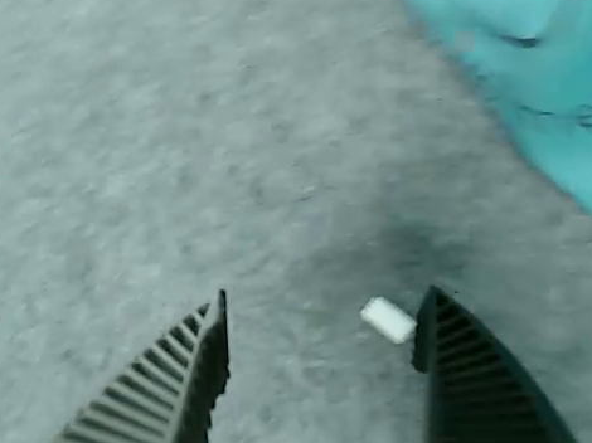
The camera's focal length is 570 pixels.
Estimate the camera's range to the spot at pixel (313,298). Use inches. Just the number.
10.2
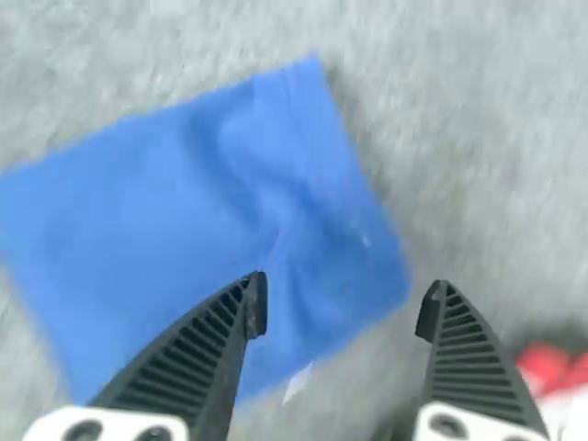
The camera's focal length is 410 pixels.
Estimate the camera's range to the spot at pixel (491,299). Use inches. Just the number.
10.3
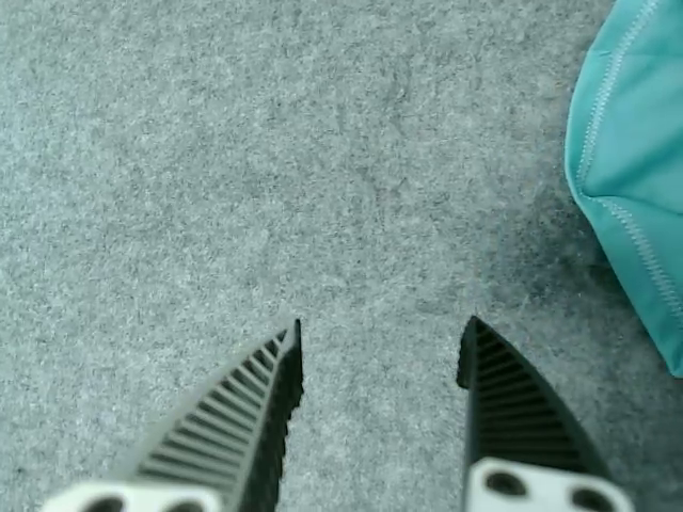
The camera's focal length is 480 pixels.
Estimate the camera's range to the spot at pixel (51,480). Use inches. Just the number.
10.8
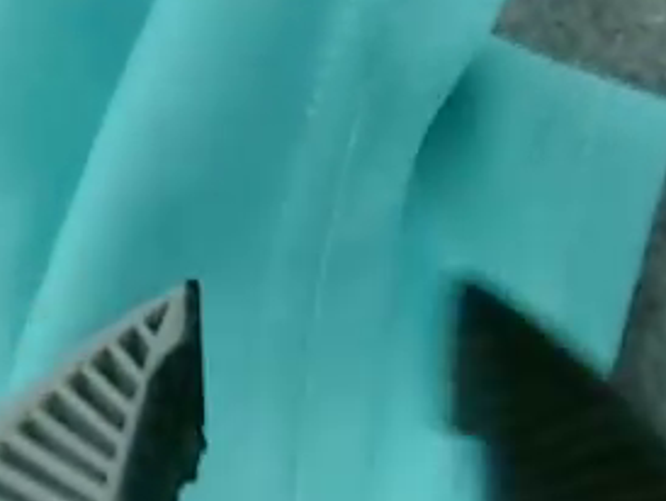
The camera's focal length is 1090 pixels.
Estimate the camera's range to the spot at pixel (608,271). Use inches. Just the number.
5.6
